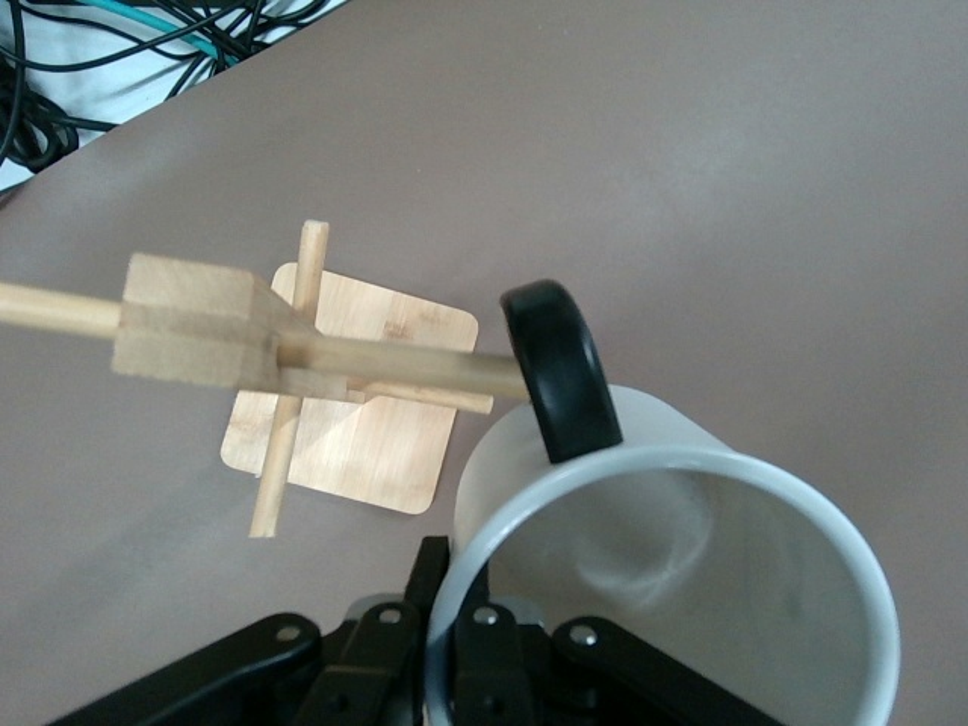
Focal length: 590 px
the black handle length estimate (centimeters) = 4
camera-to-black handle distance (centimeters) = 12
